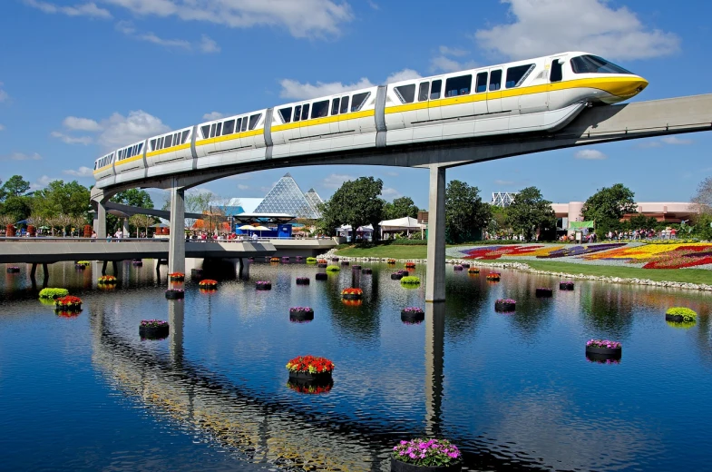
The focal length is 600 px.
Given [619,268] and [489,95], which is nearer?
[489,95]

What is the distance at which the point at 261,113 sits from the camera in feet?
163

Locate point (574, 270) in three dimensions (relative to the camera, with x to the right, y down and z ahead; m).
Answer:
(26.29, 4.09, 72.25)

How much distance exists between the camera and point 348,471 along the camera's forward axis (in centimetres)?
1521

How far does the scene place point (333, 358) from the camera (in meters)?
27.2

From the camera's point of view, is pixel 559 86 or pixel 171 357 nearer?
pixel 171 357

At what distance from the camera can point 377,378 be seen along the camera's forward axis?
2383 cm

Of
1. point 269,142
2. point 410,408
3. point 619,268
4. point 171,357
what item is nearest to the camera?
point 410,408

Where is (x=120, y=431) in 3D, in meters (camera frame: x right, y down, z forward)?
(-6.99, 5.79, 17.80)

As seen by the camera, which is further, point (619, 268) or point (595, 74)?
point (619, 268)

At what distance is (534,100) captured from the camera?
111 feet

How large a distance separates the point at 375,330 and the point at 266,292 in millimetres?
22121

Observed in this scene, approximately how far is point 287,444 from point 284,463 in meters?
1.28

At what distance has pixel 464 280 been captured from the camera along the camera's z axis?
65.8 meters

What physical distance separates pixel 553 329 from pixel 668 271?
112ft

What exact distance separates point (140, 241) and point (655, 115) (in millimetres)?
58606

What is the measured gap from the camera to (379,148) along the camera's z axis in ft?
137

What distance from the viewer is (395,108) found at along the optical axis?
39.9 m

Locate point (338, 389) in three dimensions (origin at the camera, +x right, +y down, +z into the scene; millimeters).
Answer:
(-640, 5711, 22312)

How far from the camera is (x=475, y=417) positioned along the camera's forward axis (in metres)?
19.4

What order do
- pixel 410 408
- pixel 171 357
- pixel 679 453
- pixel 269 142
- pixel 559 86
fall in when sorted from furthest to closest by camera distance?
1. pixel 269 142
2. pixel 559 86
3. pixel 171 357
4. pixel 410 408
5. pixel 679 453

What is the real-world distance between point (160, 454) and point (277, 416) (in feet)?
13.7

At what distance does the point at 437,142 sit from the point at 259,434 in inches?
1032
